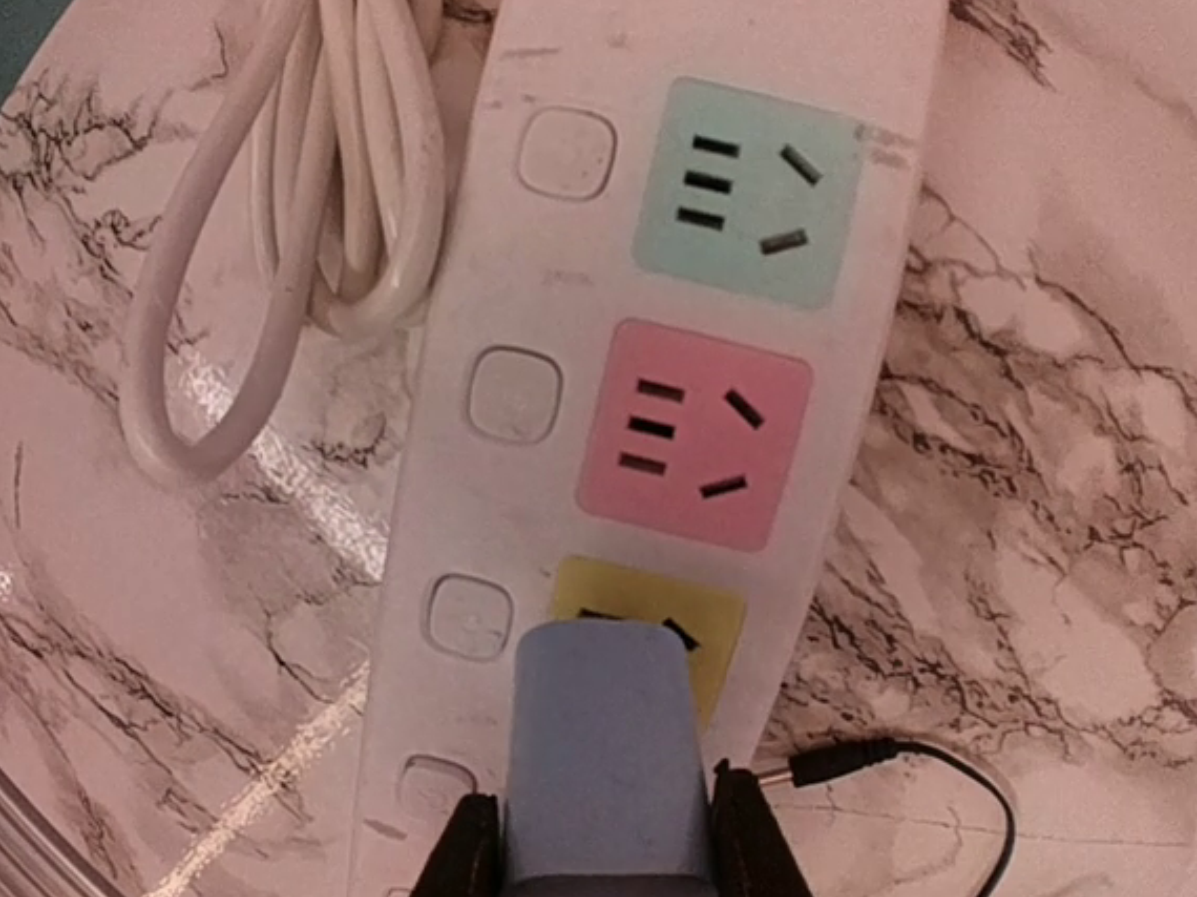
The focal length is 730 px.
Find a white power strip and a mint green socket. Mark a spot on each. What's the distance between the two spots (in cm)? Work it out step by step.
White power strip: at (668, 276), depth ≈ 11.5 cm
Mint green socket: at (752, 181), depth ≈ 11.0 cm
Difference across the image ≈ 2.1 cm
Depth difference = 11.5 − 11.0 = 0.5 cm
Distance = √(difference across the image² + depth difference²) = √(2.1² + 0.5²) = 2.2 cm
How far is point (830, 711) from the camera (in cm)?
15.7
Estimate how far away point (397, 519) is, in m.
0.13
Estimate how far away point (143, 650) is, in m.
0.18
